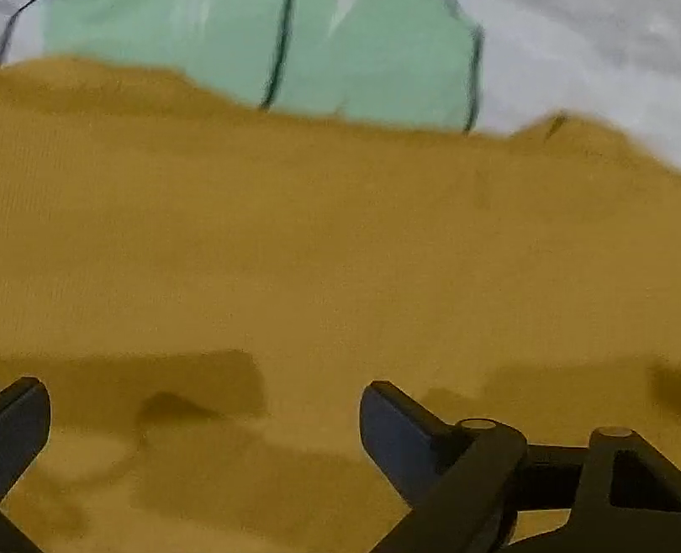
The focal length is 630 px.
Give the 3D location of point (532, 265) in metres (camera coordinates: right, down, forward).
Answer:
(0.078, -0.004, 0.246)

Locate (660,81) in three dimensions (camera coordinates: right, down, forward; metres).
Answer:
(0.208, -0.116, 0.347)

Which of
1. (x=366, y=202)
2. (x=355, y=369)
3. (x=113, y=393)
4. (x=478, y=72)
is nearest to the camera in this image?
(x=113, y=393)

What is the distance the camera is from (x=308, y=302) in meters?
0.210

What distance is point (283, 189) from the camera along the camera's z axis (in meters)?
0.231

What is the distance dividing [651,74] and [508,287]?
0.215 meters

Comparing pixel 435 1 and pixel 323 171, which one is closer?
pixel 323 171

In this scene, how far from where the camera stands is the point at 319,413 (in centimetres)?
19.2

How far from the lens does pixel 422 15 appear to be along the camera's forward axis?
0.963 ft

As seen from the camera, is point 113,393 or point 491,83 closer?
point 113,393

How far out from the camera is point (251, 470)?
0.585 ft

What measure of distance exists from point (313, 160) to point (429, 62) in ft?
0.307

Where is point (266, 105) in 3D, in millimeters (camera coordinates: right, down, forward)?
(-30, -73, 260)

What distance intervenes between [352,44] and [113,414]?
20.4 cm

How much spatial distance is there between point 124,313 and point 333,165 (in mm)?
102

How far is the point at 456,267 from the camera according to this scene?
0.235 m

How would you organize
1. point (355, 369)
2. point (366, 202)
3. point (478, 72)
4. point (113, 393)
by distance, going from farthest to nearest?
point (478, 72) → point (366, 202) → point (355, 369) → point (113, 393)

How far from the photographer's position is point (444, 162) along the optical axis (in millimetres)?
259

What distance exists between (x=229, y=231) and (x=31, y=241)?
0.068m

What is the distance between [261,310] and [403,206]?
2.92 inches

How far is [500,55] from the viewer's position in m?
0.302

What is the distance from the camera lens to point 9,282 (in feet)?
0.579
